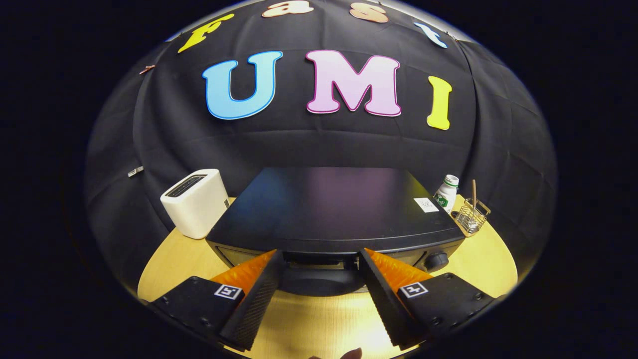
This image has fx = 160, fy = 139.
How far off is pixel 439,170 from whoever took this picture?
approximately 68.3 centimeters

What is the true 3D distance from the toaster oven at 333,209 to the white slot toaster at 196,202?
approximately 37.3 centimeters

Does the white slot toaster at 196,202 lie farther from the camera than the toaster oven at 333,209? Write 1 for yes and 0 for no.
1

